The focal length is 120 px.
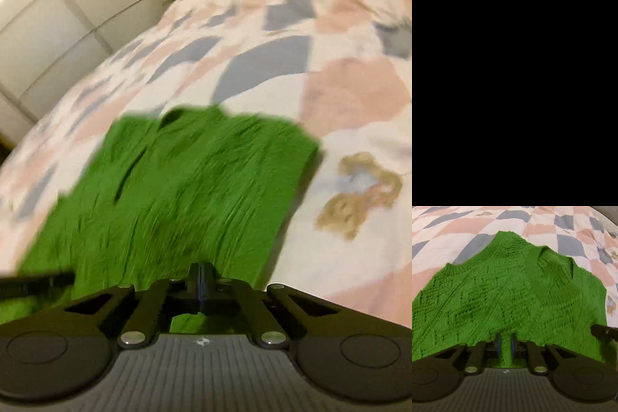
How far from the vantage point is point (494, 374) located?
0.057 metres

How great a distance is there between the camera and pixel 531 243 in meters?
0.304

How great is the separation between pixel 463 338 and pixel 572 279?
8.70 inches

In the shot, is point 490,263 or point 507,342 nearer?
point 507,342

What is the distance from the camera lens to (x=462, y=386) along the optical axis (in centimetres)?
4.5

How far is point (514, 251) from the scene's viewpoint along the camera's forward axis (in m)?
0.243

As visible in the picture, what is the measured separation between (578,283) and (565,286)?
43 mm

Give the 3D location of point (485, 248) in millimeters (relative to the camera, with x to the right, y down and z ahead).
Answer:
(-63, -133, 231)

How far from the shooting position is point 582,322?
176 millimetres

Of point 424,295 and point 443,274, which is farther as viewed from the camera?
point 443,274

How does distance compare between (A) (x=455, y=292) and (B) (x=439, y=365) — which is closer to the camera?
(B) (x=439, y=365)

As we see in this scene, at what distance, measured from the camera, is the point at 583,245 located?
38.1cm

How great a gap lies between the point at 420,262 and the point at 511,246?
220 mm

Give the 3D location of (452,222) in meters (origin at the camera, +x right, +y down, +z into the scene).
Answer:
(-0.206, -0.295, 0.279)

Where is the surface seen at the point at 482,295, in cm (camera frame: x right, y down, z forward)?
(-4.9, -2.0, 17.5)

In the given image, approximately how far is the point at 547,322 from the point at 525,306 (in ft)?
0.132

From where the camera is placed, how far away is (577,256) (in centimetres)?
30.6

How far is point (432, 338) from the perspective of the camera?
0.132m

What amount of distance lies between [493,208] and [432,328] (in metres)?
0.551

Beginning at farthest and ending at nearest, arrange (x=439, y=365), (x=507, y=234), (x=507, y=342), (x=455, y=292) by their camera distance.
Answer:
(x=507, y=234), (x=455, y=292), (x=507, y=342), (x=439, y=365)

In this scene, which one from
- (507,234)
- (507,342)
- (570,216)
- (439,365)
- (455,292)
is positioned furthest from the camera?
(570,216)

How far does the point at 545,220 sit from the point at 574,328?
0.526m

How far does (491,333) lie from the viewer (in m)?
0.151
